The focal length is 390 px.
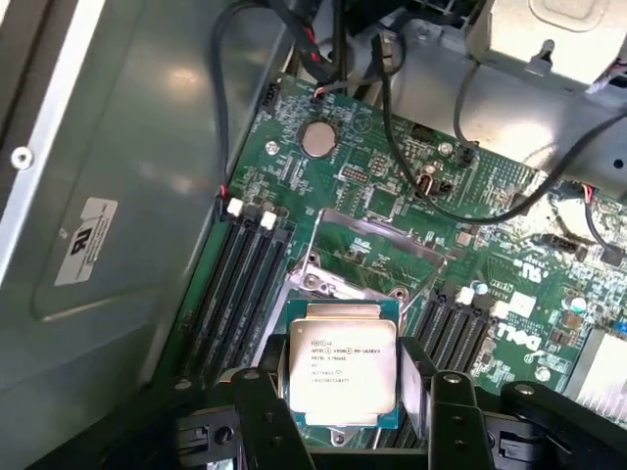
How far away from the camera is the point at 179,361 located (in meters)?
0.24

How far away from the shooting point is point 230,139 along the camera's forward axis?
214 mm

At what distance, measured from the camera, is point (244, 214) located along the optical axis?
215 mm

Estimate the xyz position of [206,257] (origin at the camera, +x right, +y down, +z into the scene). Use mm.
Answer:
(-65, 11, 233)

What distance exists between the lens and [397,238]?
22.6 centimetres

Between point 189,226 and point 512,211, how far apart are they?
17.6 centimetres

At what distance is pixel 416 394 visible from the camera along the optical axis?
0.383 feet

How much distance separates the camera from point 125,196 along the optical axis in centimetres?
13.8

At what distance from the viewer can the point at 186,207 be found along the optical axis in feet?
0.64

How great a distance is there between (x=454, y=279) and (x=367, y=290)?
5.1 centimetres

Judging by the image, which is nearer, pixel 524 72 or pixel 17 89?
pixel 17 89

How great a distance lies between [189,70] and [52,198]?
7.1 centimetres

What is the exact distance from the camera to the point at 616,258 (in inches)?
8.50

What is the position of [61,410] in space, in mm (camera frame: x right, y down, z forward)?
(-103, 70, 157)

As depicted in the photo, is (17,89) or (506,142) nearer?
(17,89)

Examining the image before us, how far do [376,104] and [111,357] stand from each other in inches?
8.03

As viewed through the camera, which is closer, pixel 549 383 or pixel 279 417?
pixel 279 417

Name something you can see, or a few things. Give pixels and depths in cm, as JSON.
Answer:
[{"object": "green board", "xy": [392, 180], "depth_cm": 22.5}, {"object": "cpu", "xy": [343, 376], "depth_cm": 13.8}]
